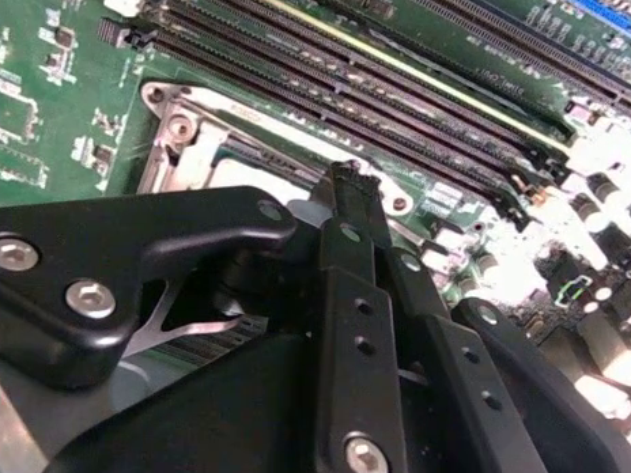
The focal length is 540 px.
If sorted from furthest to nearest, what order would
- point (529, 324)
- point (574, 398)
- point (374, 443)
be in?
1. point (529, 324)
2. point (574, 398)
3. point (374, 443)

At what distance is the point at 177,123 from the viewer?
0.586 feet

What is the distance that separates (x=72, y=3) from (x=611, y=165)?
189 millimetres

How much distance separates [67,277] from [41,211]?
1.5cm

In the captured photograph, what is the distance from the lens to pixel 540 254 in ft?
0.692

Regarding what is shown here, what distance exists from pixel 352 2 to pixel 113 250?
11.8cm

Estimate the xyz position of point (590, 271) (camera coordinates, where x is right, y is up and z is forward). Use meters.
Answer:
(0.106, -0.013, 0.208)

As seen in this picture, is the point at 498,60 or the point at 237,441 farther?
the point at 498,60

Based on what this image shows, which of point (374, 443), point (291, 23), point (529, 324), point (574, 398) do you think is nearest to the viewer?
point (374, 443)

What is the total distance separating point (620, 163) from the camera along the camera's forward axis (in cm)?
19.0

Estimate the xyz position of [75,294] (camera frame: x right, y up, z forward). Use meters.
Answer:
(-0.032, -0.008, 0.071)

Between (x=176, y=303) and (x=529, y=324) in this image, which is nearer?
(x=176, y=303)

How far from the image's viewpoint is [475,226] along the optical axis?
204mm

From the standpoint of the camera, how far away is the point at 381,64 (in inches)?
6.63

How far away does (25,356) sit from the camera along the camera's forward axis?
0.068 metres

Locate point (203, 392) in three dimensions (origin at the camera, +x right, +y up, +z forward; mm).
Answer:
(-15, -21, 71)

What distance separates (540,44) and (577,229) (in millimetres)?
78

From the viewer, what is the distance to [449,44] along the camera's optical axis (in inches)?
6.67

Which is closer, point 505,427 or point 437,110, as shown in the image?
point 505,427

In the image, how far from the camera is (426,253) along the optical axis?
203mm

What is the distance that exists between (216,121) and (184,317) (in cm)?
9.2

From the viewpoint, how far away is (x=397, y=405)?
0.244ft

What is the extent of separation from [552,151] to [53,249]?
0.161 m
